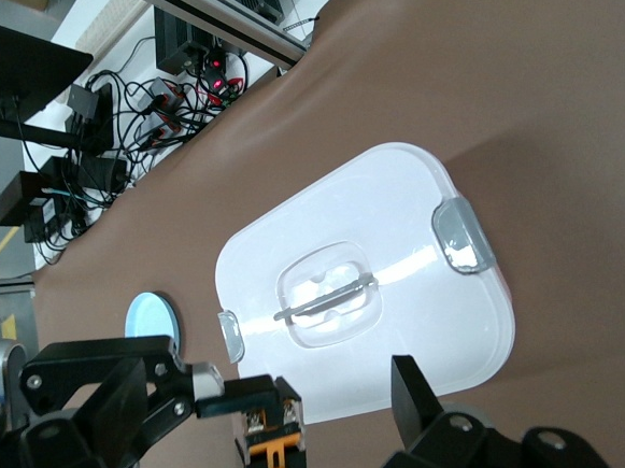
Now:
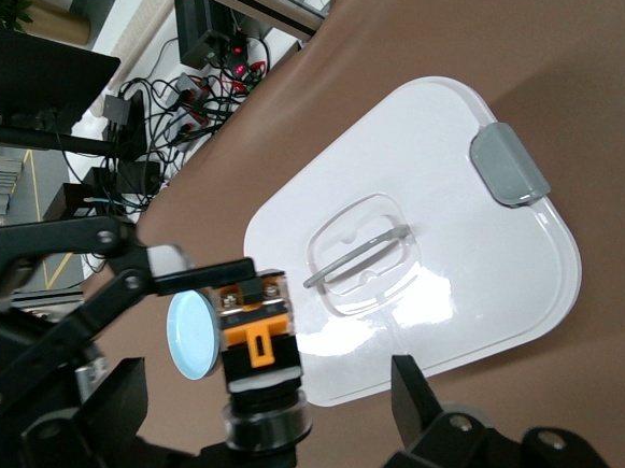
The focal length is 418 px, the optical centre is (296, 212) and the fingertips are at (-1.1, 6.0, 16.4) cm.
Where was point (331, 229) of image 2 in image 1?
[301, 266]
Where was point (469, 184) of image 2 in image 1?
[429, 247]
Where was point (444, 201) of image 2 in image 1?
[406, 259]
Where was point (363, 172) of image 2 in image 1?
[334, 219]
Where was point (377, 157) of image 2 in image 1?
[348, 208]
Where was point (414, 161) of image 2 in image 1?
[382, 218]
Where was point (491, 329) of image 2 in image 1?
[436, 376]
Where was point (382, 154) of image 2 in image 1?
[353, 206]
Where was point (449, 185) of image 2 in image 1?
[411, 245]
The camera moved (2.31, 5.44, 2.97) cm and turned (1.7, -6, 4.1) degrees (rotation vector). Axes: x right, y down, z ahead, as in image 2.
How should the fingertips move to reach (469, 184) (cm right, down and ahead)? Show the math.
Match in image 1: (429, 247)
Lens distortion: small
Without the rotation = (429, 247) rotated by (-1.7, 6, -4.1) degrees = (482, 250)
Shift in y = 250 − 184 = 66 px
Pixels from centre = 250 − 212 = 38 px
Depth = (focal length × move down − pixels from centre × move ahead) ÷ shift = (418 × 5.44 − 38 × 2.97) ÷ 66 = (2273.92 − 112.86) ÷ 66 = 2161.06 ÷ 66 = 32.7 cm
Right of the camera = (x − centre x) × depth ÷ focal length = (469 − 296) × 32.7 ÷ 418 = 13.5 cm
Down from the camera = (y − centre y) × depth ÷ focal length = (184 − 212) × 32.7 ÷ 418 = -2.2 cm
From the fingertips = (right, down, depth) − fingertips = (13.5, -2.2, 32.7) − (-1.1, 6.0, 16.4) = (14.6, -8.2, 16.3) cm
Between the fingers? no
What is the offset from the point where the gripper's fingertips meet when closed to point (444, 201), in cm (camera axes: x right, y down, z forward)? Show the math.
Match in image 1: (406, 259)
Lens distortion: small
Without the rotation = (406, 259) rotated by (-1.7, 6, -4.1) degrees = (458, 264)
Shift in y = 264 − 201 = 63 px
Pixels from centre = 264 − 212 = 52 px
Depth = (focal length × move down − pixels from centre × move ahead) ÷ shift = (418 × 5.44 − 52 × 2.97) ÷ 63 = (2273.92 − 154.44) ÷ 63 = 2119.48 ÷ 63 = 33.6 cm
Right of the camera = (x − centre x) × depth ÷ focal length = (444 − 296) × 33.6 ÷ 418 = 11.9 cm
Down from the camera = (y − centre y) × depth ÷ focal length = (201 − 212) × 33.6 ÷ 418 = -0.9 cm
From the fingertips = (right, down, depth) − fingertips = (11.9, -0.9, 33.6) − (-1.1, 6.0, 16.4) = (13.0, -6.9, 17.2) cm
Between the fingers? no
